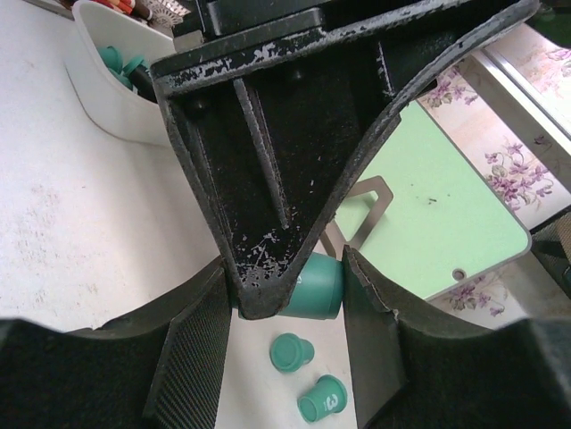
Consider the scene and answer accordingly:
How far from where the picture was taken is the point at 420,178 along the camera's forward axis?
1.797 feet

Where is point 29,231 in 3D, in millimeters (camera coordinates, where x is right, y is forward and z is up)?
(-190, 255, -11)

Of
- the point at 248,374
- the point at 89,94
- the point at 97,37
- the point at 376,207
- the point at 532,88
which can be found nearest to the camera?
the point at 248,374

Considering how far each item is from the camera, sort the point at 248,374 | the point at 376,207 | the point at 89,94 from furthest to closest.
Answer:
the point at 376,207 → the point at 89,94 → the point at 248,374

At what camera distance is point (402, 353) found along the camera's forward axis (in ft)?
0.205

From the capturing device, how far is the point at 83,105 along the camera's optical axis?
0.365 meters

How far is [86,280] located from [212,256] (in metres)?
0.135

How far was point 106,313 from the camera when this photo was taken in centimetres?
26.0

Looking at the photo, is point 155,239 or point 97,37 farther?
point 97,37

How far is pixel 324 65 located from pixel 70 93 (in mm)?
383

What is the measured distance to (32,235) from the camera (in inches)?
10.05

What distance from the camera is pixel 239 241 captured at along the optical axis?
0.105 m

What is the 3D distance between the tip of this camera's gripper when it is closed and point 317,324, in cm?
31.6

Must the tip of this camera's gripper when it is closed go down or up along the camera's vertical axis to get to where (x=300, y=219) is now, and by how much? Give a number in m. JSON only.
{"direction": "up", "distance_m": 0.017}

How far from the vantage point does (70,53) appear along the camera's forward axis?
0.369m

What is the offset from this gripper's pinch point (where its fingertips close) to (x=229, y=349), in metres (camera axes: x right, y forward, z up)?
(-0.048, 0.172, -0.104)

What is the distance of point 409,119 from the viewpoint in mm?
598

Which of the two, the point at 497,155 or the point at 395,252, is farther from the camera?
the point at 497,155

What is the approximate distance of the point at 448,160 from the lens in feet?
1.810

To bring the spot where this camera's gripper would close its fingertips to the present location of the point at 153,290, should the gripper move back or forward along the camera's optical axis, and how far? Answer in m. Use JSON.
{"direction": "forward", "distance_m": 0.152}

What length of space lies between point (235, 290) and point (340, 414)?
0.330 meters

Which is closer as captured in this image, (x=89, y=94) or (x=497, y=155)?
(x=89, y=94)

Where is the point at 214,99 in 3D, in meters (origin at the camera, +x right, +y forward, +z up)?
(-0.020, 0.094, 0.032)

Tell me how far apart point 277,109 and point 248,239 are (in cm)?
3.8

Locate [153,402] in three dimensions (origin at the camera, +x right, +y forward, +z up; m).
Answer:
(-0.025, 0.065, -0.035)

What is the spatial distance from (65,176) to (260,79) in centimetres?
28.5
